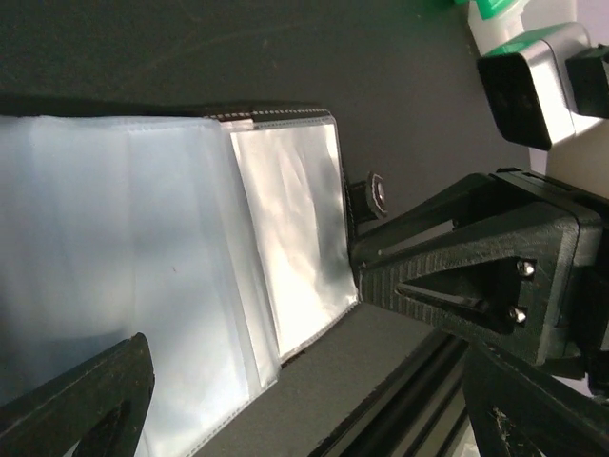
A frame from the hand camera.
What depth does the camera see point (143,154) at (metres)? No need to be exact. 0.10 m
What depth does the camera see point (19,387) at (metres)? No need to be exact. 0.09 m
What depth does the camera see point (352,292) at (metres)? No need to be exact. 0.19 m
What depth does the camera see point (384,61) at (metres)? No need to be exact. 0.24 m
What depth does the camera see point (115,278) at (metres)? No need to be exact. 0.09 m
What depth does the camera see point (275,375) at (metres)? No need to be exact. 0.14 m
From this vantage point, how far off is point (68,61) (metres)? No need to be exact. 0.10 m
